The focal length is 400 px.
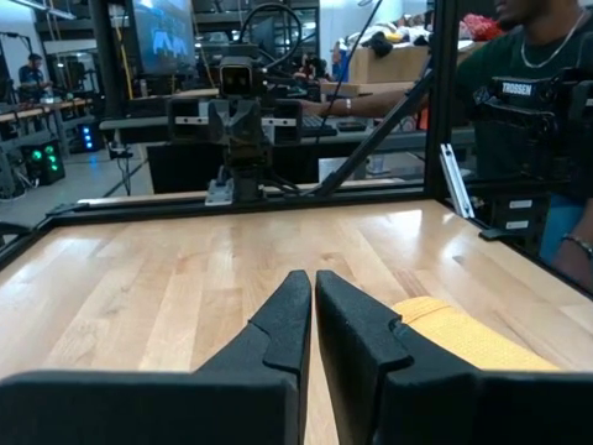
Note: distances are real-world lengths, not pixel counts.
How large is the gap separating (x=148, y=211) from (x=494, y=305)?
58.5cm

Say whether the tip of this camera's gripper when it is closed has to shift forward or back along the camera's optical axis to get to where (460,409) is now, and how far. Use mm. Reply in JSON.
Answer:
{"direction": "back", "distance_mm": 70}

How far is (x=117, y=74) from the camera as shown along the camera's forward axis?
3.515ft

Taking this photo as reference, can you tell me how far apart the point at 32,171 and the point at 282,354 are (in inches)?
198.07

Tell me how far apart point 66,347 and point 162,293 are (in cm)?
12.5

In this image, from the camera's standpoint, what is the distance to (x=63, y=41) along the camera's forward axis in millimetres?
4680

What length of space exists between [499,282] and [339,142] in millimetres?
736

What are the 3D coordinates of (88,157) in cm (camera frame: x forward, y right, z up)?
(519.5, -278.0, 86.4)

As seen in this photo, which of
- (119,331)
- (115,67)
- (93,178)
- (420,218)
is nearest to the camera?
(119,331)

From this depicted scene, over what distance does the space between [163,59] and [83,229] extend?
1.991 feet

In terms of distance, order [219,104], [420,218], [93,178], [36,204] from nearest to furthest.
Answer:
1. [219,104]
2. [420,218]
3. [36,204]
4. [93,178]

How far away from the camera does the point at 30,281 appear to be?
1.733 ft

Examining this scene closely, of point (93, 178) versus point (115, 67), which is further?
point (93, 178)

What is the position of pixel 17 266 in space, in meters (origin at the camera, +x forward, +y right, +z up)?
(0.570, -0.414, -0.065)

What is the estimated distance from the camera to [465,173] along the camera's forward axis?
33.66 inches

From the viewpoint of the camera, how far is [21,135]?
431.6cm

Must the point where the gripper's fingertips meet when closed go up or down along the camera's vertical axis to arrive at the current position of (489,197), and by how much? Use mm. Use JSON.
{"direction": "up", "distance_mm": 70}

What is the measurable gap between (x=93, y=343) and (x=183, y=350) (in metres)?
0.100

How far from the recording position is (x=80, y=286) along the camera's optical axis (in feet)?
1.687

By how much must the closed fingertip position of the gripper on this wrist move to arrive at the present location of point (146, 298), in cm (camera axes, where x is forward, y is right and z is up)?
(37.1, -18.9, -7.3)

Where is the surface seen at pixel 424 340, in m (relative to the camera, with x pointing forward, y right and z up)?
(0.069, 0.022, -0.020)

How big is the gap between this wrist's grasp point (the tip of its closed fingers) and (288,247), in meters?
0.500

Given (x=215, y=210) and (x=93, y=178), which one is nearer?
(x=215, y=210)

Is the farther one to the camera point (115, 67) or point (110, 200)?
point (115, 67)

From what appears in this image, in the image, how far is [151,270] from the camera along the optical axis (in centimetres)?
55.1

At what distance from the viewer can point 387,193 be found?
792 millimetres

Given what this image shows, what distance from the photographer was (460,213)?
28.00 inches
